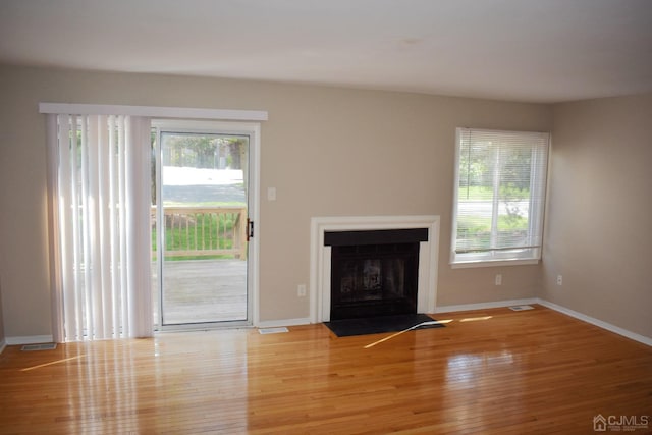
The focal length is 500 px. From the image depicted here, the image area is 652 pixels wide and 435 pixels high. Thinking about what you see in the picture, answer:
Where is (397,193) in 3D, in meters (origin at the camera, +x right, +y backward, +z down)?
(0.72, -4.98, -0.24)

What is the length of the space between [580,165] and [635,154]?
0.62m

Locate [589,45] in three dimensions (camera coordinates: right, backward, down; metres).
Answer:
(1.49, -2.81, -0.97)

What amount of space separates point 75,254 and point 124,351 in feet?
2.95

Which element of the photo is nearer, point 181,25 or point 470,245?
point 181,25

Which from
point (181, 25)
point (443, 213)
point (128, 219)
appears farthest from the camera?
point (443, 213)

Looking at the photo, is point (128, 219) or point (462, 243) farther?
point (462, 243)

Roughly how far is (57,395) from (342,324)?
246 cm

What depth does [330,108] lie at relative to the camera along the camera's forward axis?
465 centimetres

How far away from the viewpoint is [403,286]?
5223 millimetres

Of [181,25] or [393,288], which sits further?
[393,288]

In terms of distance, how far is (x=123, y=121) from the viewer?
13.4ft

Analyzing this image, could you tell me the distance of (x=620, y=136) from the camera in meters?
4.75

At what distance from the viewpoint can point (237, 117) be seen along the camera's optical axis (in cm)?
435

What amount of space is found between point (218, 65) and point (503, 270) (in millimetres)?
3737

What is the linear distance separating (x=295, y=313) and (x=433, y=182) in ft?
6.26

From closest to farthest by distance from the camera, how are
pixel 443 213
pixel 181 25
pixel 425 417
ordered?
pixel 181 25, pixel 425 417, pixel 443 213

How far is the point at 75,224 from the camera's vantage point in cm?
407

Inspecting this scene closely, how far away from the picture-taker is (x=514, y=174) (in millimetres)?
5418

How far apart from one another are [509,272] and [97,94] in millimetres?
4495

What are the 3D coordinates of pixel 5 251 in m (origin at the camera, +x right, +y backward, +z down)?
(-2.57, -3.99, 0.27)

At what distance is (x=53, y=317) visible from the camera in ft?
13.5

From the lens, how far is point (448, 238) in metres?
5.23
